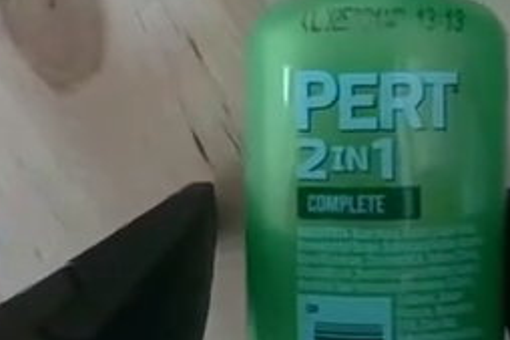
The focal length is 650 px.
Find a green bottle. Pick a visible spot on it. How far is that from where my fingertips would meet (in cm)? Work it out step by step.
Where the fingertips would meet: pixel (353, 228), depth ~ 11.0 cm
Green bottle: pixel (376, 101), depth ~ 8.7 cm
Ahead = object depth - fingertip depth = 8.7 - 11.0 = -2.3 cm
Right of the fingertips ~ 0.1 cm
Down from the fingertips ~ -2.1 cm
Distance = sqrt(ahead**2 + right**2 + down**2) = sqrt((-2.3)**2 + 0.1**2 + (-2.1)**2) = 3.1 cm
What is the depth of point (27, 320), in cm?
6.3
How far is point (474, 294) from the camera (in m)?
0.090
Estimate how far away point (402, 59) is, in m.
0.087
